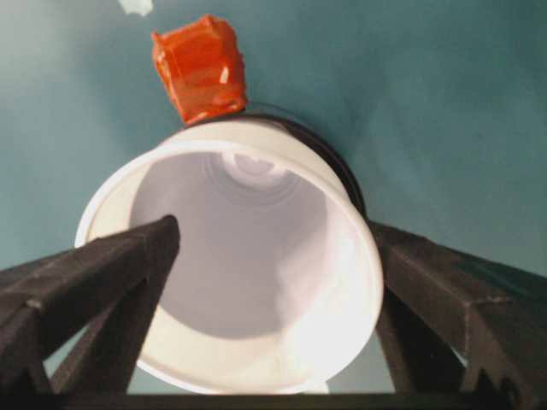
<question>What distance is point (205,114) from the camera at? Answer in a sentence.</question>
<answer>Looking through the camera, point (205,114) is about 17.1 cm away.</answer>
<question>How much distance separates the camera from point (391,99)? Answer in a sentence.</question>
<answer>Point (391,99) is at a depth of 20.5 cm.</answer>
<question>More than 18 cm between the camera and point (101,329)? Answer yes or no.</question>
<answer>No.</answer>
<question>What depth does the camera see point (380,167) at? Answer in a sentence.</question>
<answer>The distance from the camera to point (380,167) is 21.3 cm.</answer>
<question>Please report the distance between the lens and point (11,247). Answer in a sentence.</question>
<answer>Relative to the camera, point (11,247) sits at a depth of 23.6 cm.</answer>
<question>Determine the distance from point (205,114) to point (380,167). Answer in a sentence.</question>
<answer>The distance from point (205,114) to point (380,167) is 7.7 cm.</answer>
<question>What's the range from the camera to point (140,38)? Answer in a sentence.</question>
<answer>The range from the camera to point (140,38) is 20.7 cm.</answer>
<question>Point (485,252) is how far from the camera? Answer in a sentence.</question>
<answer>Point (485,252) sits 21.9 cm from the camera.</answer>
